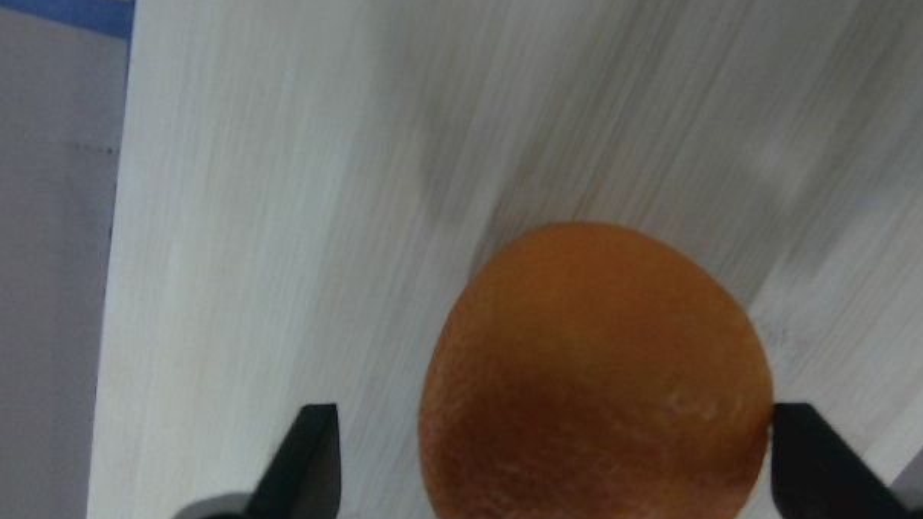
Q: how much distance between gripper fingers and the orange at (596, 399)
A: Around 3.4 cm
